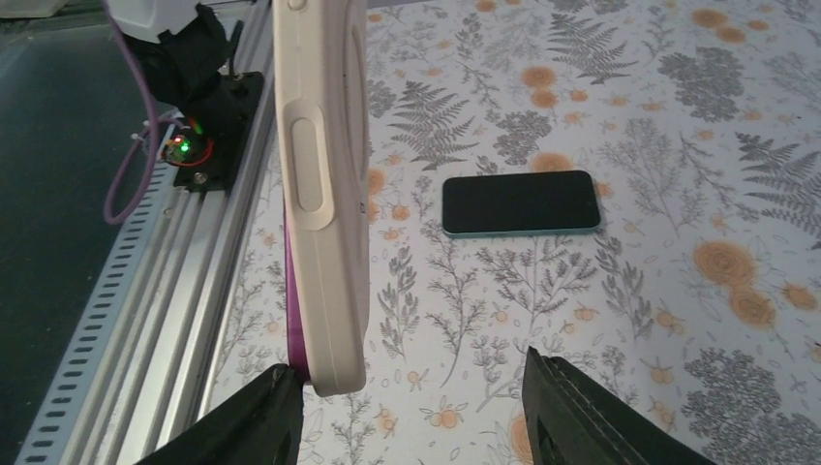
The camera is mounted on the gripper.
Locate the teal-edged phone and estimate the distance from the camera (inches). x=520, y=203, 16 inches
